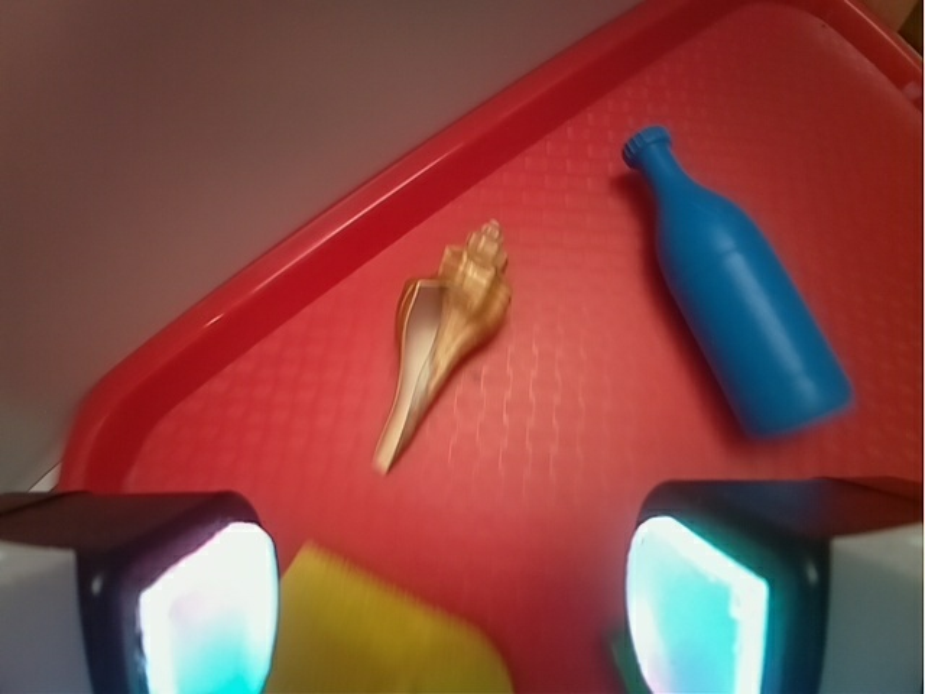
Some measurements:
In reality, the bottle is 3 centimeters wide.
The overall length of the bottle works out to 11 centimeters.
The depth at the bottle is 14 centimeters.
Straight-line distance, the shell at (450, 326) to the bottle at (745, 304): 9 centimeters.
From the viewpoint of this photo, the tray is 16 centimeters away.
